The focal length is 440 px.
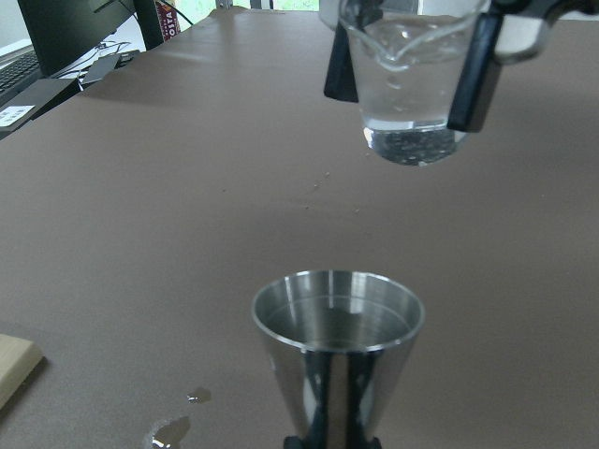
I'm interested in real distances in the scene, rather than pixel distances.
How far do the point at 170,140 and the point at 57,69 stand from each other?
304mm

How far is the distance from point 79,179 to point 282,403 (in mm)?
364

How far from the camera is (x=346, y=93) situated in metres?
0.189

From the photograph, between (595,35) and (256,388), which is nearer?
(256,388)

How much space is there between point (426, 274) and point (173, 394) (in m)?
0.213

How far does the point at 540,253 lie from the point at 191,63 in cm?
66.3

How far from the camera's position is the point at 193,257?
0.385m

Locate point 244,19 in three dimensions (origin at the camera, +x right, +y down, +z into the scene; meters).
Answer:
(-0.130, -0.488, 1.021)

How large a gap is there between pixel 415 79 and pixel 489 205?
315 millimetres

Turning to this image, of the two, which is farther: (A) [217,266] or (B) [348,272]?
(A) [217,266]

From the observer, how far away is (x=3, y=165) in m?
0.527

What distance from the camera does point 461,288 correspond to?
1.132 feet

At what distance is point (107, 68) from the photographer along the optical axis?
927 millimetres

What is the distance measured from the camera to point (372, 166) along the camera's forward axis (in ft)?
1.618

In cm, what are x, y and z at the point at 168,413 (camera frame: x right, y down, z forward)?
(-8.2, 11.7, 27.3)

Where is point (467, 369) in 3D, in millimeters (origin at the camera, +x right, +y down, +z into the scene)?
(111, 95, 289)

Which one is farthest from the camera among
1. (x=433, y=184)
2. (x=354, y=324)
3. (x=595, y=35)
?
(x=595, y=35)

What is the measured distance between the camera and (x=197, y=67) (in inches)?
30.35

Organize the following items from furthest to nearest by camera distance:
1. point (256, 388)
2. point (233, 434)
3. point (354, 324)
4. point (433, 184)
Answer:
point (433, 184) > point (256, 388) > point (233, 434) > point (354, 324)

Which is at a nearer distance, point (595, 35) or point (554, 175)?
point (554, 175)

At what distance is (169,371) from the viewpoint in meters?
0.296

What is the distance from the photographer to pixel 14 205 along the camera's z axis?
459 millimetres

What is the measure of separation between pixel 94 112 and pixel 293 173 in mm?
345
